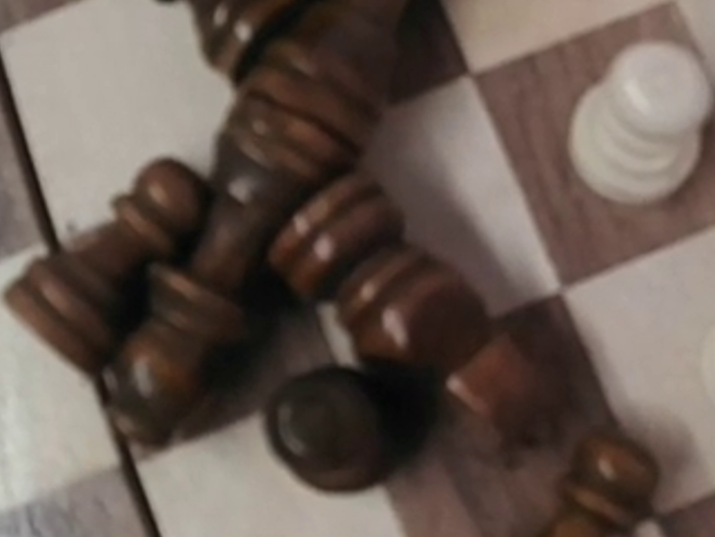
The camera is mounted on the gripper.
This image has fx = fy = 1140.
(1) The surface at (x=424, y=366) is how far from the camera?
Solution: It's roughly 12.6 centimetres from the lens.
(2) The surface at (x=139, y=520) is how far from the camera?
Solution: It's roughly 14.2 centimetres from the lens.
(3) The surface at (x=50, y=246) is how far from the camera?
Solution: It's roughly 14.9 centimetres from the lens.
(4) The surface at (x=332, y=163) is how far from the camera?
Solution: It's roughly 13.3 centimetres from the lens.
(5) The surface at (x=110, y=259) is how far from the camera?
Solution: It's roughly 13.6 centimetres from the lens.
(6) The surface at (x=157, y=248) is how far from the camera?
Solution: It's roughly 13.6 centimetres from the lens.
